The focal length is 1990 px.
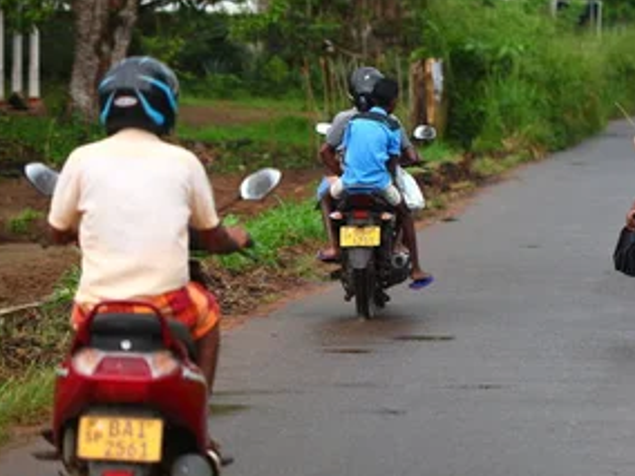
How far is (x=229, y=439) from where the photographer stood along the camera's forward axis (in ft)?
31.5

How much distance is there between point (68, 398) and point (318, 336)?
650 cm

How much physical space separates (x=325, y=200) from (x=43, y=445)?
5.77 metres

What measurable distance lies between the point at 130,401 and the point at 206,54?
4231 cm

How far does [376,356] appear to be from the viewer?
12377mm

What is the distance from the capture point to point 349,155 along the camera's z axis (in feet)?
46.4

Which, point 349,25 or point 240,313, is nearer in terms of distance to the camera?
point 240,313

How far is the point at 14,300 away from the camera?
1404 centimetres

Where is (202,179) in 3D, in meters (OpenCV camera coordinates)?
(-0.42, -0.21, 7.31)

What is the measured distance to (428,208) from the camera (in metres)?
23.0

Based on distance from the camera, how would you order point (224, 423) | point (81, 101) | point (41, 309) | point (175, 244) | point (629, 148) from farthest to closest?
1. point (629, 148)
2. point (81, 101)
3. point (41, 309)
4. point (224, 423)
5. point (175, 244)

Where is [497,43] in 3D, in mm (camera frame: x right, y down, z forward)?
(3020, -3265, 33330)

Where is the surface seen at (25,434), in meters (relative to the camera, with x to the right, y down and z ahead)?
(-1.37, 0.93, 9.49)

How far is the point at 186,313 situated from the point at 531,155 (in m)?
25.7

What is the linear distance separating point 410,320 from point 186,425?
744cm

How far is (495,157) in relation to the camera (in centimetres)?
3089

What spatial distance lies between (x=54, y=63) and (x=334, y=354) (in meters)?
32.6

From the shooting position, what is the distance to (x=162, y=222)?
7.06 metres

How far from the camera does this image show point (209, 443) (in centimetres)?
705

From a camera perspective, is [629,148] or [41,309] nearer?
[41,309]

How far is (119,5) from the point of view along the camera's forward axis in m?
31.0

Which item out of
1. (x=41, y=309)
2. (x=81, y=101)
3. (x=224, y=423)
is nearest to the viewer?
(x=224, y=423)

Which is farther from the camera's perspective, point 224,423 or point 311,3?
point 311,3
